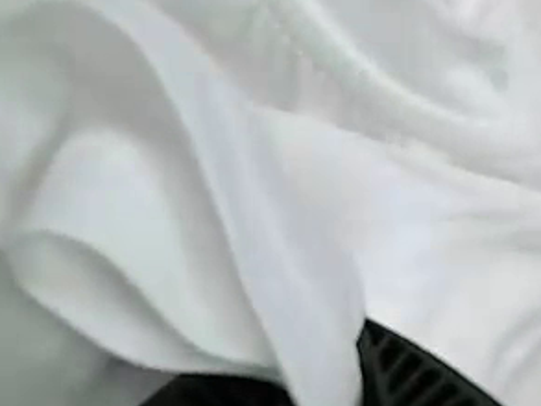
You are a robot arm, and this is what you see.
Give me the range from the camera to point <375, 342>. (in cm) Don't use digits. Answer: fifteen centimetres
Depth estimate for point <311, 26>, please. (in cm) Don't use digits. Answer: seventeen centimetres
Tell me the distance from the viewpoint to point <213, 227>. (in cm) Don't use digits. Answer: fourteen centimetres
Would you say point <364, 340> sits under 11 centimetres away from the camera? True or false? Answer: false
